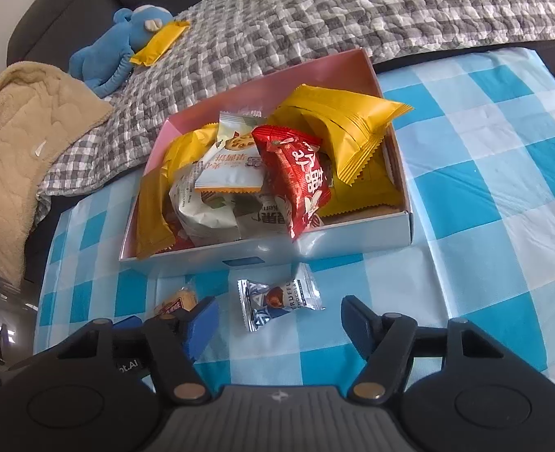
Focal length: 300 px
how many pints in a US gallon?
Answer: 8 pints
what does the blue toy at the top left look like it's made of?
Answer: It looks like soft plush fabric.
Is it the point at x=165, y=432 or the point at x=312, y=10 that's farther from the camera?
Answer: The point at x=312, y=10.
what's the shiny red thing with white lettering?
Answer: It's a red snack packet.
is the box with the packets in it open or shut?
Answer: open at the top
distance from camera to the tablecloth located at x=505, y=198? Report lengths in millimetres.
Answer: Approximately 179mm.
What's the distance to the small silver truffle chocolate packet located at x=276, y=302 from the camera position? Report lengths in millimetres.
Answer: Approximately 201mm.
